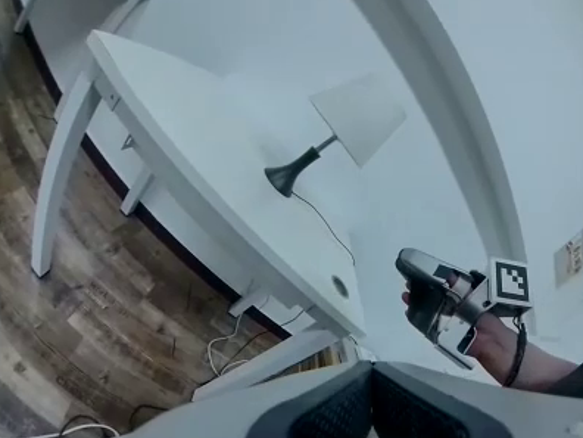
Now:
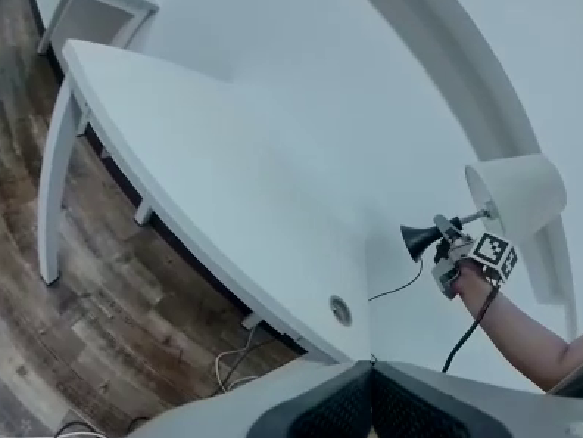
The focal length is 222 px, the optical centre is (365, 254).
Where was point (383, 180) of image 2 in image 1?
[365, 177]
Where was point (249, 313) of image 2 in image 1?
[237, 299]
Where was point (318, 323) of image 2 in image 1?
[326, 294]
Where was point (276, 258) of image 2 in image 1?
[291, 242]
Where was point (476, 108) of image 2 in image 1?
[449, 117]
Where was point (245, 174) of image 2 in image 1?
[256, 171]
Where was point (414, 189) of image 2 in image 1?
[392, 186]
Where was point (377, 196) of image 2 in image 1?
[360, 192]
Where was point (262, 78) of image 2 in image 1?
[259, 78]
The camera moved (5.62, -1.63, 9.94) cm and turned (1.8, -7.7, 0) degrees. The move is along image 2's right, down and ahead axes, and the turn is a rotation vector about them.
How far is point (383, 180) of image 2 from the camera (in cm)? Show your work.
Match in image 1: (365, 177)
Lens distortion: small
Corrected for the turn = (365, 177) rotated by (-1.8, 7.7, 0) degrees = (395, 184)
Shift in x = 395 - 383 = 12 px
Pixels from centre = 395 - 365 = 30 px
Depth = (focal length · move right - pixels from centre · move ahead) / shift = (222 · 5.62 - 30 · 9.94) / 12 = (1247.64 - 298.2) / 12 = 949.44 / 12 = 79.1 cm
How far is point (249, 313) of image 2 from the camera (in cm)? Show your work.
Match in image 1: (237, 299)
Lens distortion: too large to triangulate
Depth ≈ 101.6 cm
